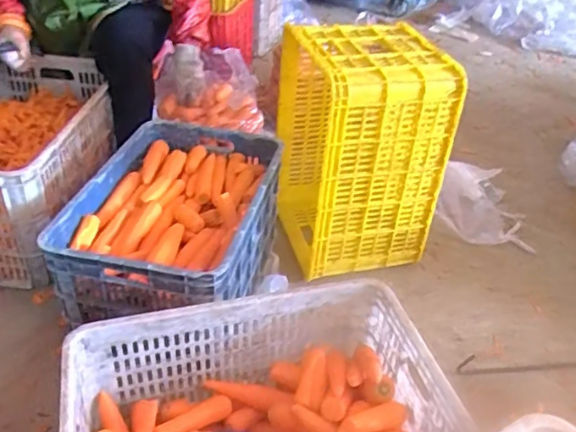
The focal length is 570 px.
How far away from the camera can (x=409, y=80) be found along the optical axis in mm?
1138

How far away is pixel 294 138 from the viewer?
151.6 centimetres

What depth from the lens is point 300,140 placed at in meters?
1.532

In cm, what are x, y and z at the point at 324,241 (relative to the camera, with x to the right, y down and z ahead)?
(8.5, 6.0, 132.3)

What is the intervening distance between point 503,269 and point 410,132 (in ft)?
1.749

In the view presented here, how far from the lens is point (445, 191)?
65.01 inches

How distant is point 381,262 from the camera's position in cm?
141.3

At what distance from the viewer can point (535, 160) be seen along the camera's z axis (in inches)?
82.96

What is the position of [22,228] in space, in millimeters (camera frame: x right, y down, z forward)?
(-567, 26, 1219)

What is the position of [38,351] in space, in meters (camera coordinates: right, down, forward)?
(-0.504, 0.274, 1.152)

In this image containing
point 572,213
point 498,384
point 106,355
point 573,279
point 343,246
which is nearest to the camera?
point 106,355

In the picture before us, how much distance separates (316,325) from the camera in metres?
1.016

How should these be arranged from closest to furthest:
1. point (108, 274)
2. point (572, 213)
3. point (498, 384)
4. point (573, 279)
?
point (108, 274) → point (498, 384) → point (573, 279) → point (572, 213)

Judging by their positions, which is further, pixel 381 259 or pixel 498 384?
pixel 381 259

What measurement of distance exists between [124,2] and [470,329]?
1279mm

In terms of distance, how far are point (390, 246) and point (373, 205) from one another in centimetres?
15.1

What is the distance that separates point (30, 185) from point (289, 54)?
65.4 cm

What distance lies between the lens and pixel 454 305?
1.364 m

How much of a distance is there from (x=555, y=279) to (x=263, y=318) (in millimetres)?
908

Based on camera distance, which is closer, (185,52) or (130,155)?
(130,155)

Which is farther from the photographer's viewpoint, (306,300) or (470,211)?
(470,211)

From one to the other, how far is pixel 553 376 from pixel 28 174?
3.801ft

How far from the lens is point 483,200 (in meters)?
1.662
